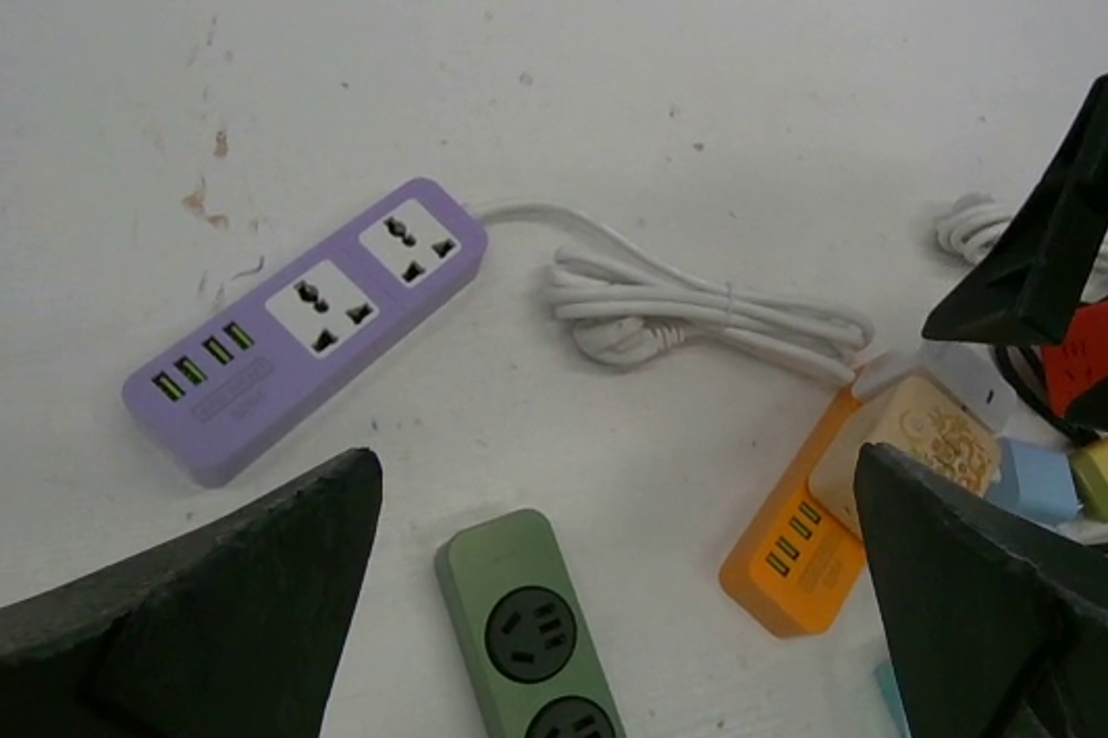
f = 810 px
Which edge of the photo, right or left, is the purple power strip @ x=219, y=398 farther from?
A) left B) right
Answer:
B
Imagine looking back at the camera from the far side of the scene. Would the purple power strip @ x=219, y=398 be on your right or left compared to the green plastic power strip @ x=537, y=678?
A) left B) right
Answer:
B
